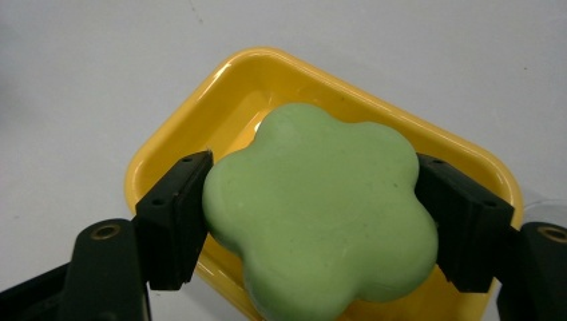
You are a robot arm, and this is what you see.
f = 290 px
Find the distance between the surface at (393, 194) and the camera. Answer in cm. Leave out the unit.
7.4
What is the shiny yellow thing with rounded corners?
A shallow dish or tray.
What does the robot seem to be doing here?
Moving an object into or out of a dish.
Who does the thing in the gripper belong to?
I can't tell who owns it from the photo.
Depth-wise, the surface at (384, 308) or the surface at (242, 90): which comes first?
surface at (384, 308)
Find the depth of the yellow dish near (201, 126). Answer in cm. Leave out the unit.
13.1
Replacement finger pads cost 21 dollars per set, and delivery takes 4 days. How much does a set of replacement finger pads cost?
A set of replacement finger pads costs 21 dollars.
